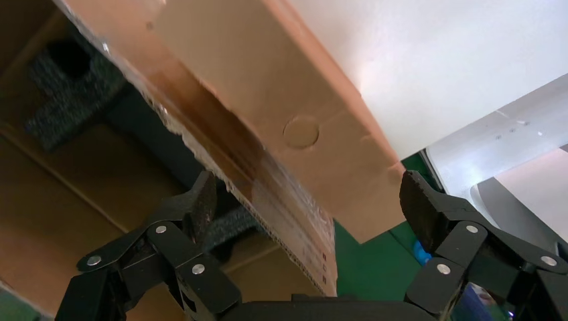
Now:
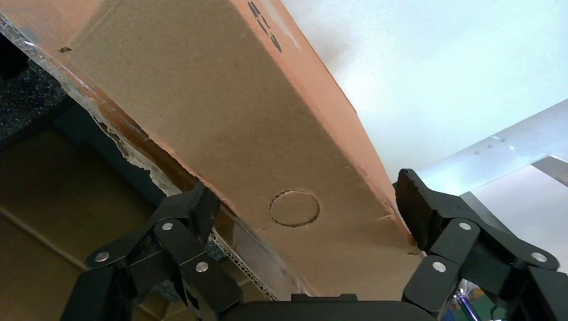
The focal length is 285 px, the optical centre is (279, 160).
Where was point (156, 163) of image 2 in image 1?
[186, 127]
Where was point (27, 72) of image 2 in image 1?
[88, 74]
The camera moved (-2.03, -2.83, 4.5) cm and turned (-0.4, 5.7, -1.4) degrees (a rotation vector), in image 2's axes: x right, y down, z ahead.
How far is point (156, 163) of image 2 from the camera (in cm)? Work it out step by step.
Match in image 1: (186, 127)
Lens distortion: small
Without the rotation = (186, 127) rotated by (0.4, -5.7, 1.4) degrees = (154, 121)
Parallax in y = 121 - 163 = -42 px
Pixels from centre = 121 - 160 = -39 px
Depth = (focal length × move down - pixels from centre × move ahead) / parallax = (285 × (-2.83) - (-39) × 4.5) / (-42) = (-806.55 - (-175.5)) / (-42) = -631.05 / (-42) = 15.0 cm
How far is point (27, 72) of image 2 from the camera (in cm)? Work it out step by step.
Match in image 1: (88, 74)
Lens distortion: too large to triangulate
Estimated depth ≈ 29.1 cm
